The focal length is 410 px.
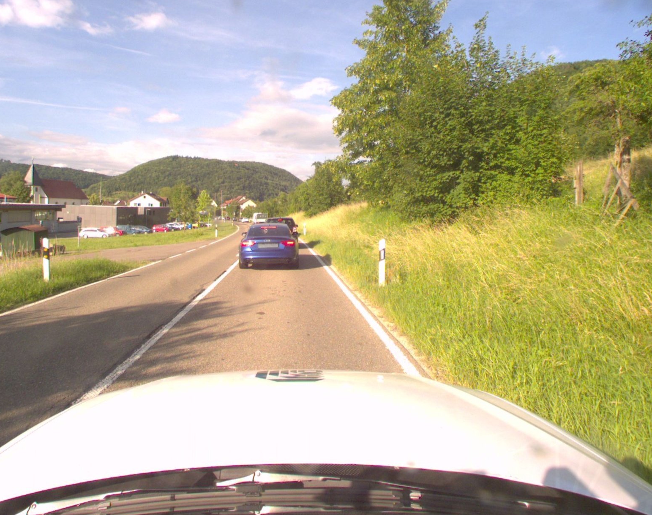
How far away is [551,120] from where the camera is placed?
14882 mm

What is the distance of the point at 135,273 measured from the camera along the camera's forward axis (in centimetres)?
1115

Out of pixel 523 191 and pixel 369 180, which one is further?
pixel 369 180

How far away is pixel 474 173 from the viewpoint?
15.3 metres

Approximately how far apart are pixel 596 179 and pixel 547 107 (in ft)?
9.59

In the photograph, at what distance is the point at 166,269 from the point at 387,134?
1505 centimetres

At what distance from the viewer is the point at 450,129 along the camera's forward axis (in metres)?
15.8

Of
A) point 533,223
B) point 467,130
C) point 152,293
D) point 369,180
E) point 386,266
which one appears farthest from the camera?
point 369,180

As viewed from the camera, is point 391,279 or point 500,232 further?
point 500,232

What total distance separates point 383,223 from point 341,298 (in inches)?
568

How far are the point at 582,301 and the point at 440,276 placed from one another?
3.54 m

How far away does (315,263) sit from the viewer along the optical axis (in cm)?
1393

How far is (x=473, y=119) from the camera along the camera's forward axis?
15.3 meters

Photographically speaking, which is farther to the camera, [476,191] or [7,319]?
[476,191]

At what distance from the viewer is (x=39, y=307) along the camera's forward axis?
6817 millimetres

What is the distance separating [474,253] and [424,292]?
4.39 feet

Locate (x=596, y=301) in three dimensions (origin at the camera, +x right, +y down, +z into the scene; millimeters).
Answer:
(3108, 472, 5219)

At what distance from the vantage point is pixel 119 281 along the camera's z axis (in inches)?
384

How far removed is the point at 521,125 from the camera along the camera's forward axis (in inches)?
623

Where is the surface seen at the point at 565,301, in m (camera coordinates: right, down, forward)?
(2.90, 0.50, 5.47)

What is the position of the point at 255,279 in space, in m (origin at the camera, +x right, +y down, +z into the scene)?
(-1.84, 0.53, 10.37)

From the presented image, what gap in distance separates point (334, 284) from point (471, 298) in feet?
11.6

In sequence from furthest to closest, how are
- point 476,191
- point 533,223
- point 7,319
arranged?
point 476,191 → point 533,223 → point 7,319
